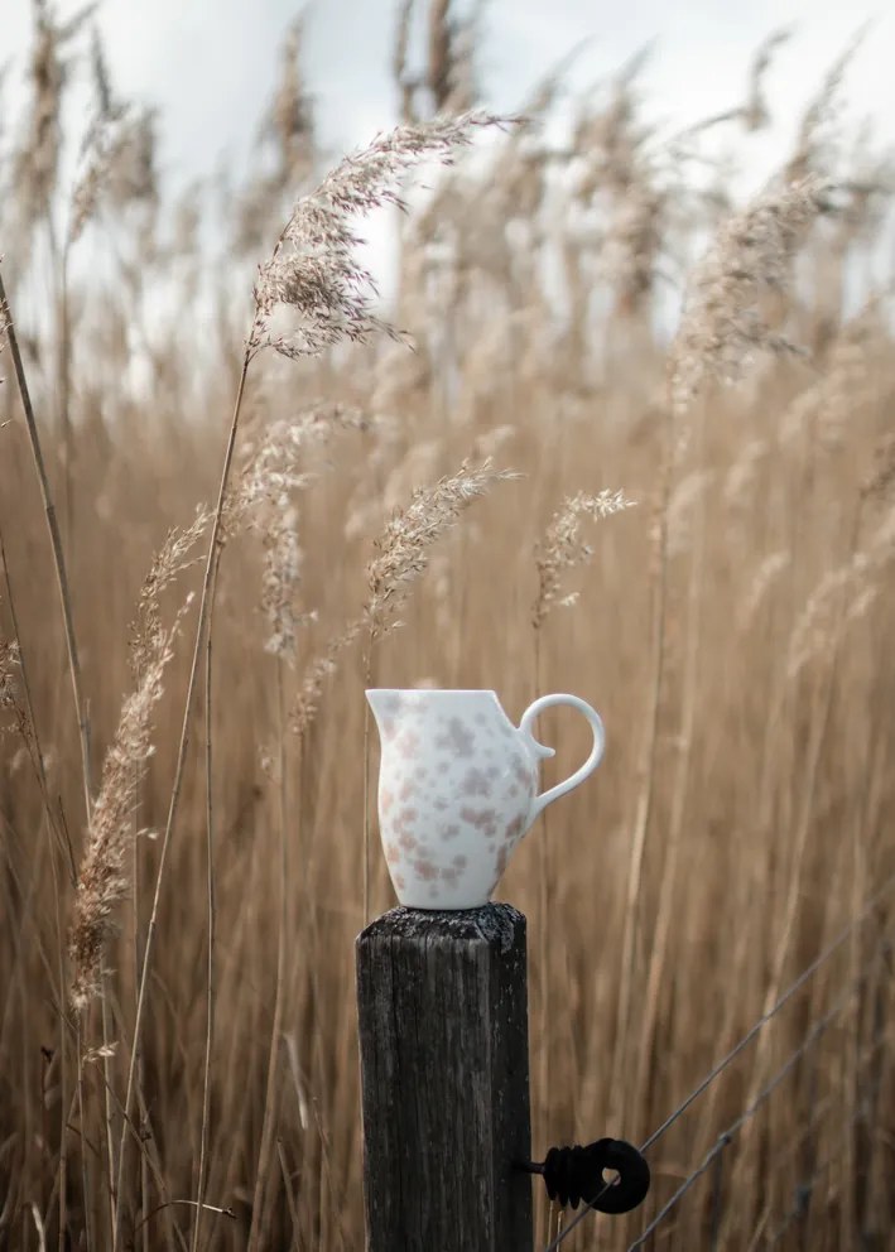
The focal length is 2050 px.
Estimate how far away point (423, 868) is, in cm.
103.1
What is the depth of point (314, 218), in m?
1.054
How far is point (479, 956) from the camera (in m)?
0.980
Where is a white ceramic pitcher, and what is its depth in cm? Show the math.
Position in the image: (460, 790)
Edges: (414, 906), (495, 694)
Size in pixels = sqrt((495 - 414)**2 + (906 - 694)**2) = 227 px
Real size ~ 11.4 cm
Distance = focal length * real size / size in pixels = 2050 * 11.4 / 227 = 103.0 cm
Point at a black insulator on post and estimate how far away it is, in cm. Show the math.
Position in the image: (590, 1178)
Edges: (520, 1168), (649, 1179)
Size in pixels = sqrt((649 - 520)**2 + (1179 - 1168)**2) = 129 px
Real size ~ 6.7 cm
Distance = focal length * real size / size in pixels = 2050 * 6.7 / 129 = 106.5 cm
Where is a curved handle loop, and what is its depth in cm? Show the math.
Position in the image: (549, 751)
Edges: (529, 824), (568, 696)
Size in pixels = sqrt((568 - 529)**2 + (824 - 696)**2) = 134 px
Real size ~ 7.2 cm
Distance = focal length * real size / size in pixels = 2050 * 7.2 / 134 = 110.1 cm
